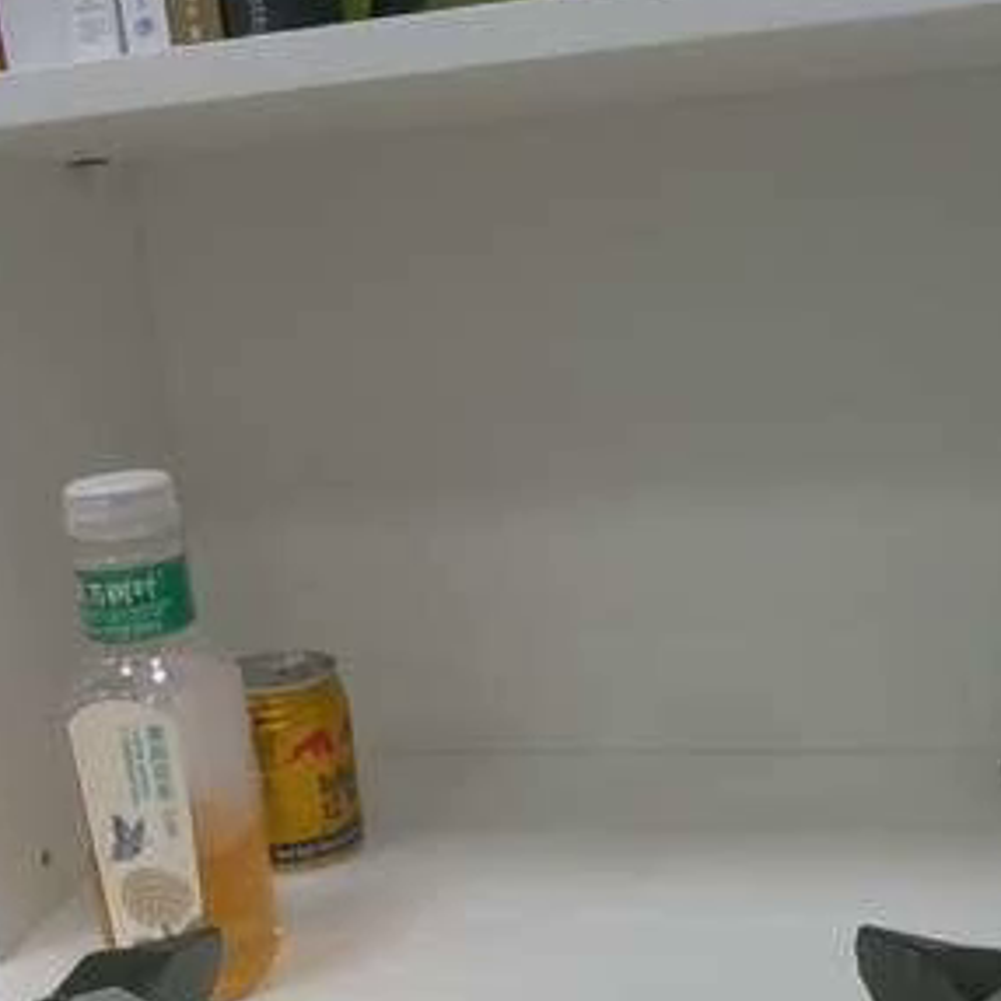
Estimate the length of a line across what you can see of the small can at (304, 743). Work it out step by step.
Actual span ≈ 9.6 cm
Opposite edges: (290, 652), (323, 859)
Span in the image = √((323 - 290)² + (859 - 652)²) = 210 px
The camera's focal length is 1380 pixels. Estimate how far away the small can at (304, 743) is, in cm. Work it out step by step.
Depth = focal length × actual span / span in the image = 1380 × 9.6 / 210 = 63.1 cm
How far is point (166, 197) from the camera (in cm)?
70.4
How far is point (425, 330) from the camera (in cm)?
69.5
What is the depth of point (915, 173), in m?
0.623
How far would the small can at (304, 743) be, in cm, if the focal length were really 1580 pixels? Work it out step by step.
Depth = focal length × actual span / span in the image = 1580 × 9.6 / 210 = 72.2 cm
